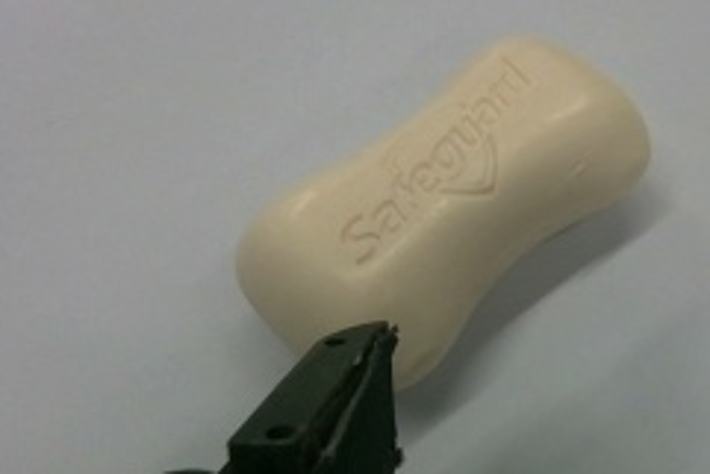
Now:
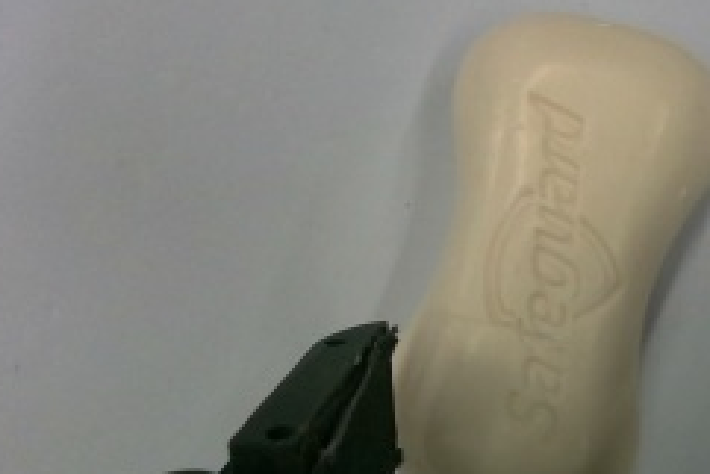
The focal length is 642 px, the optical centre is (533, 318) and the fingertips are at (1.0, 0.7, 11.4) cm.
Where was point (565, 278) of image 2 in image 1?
[452, 165]
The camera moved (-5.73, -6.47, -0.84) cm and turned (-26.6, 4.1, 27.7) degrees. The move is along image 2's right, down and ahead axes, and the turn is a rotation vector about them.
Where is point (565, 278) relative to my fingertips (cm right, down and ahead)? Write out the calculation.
Match in image 1: (452, 165)
Lens distortion: small
Corrected for the turn = (452, 165) rotated by (26.6, -4.1, -27.7) degrees = (218, -121)
Shift in y = -121 - 278 = -399 px
Pixels from centre = -121 - 318 = -439 px
Depth = (focal length * move down - pixels from centre * move ahead) / shift = (642 * (-6.47) - (-439) * (-0.84)) / (-399) = (-4153.74 - 368.76) / (-399) = -4522.5 / (-399) = 11.3 cm
Right of the camera = (x - centre x) * depth / focal length = (565 - 533) * 11.3 / 642 = 0.6 cm
Down from the camera = (y - centre y) * depth / focal length = (278 - 318) * 11.3 / 642 = -0.7 cm
Offset = (right, down, depth) - fingertips = (0.6, -0.7, 11.3) - (1.0, 0.7, 11.4) = (-0.4, -1.4, -0.1) cm
Would closing now pinch that exact spot? maybe
